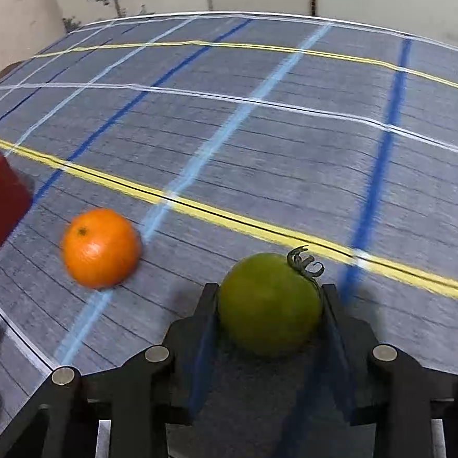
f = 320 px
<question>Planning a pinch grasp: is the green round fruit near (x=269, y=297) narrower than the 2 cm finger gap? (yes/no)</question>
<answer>no</answer>
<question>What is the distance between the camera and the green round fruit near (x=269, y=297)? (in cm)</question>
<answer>The camera sees the green round fruit near (x=269, y=297) at a depth of 9.6 cm.</answer>
